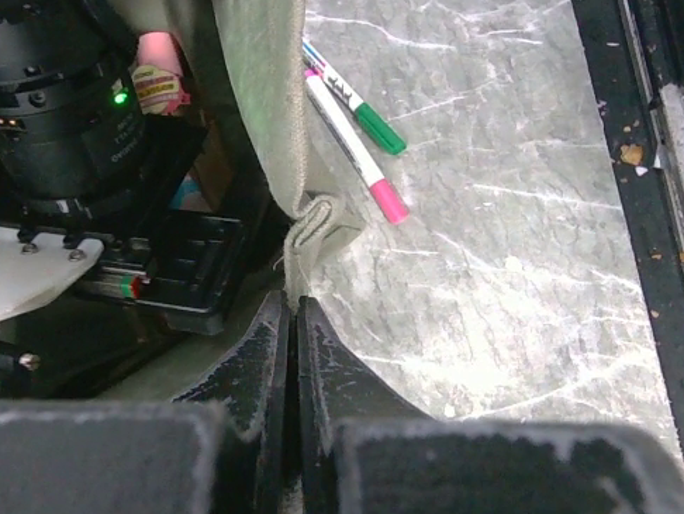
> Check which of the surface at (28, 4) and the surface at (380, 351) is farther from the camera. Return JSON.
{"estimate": "surface at (380, 351)"}
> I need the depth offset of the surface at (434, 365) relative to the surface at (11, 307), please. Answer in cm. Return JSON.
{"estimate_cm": 21.6}
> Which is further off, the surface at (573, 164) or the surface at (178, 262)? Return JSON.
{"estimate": "surface at (573, 164)"}
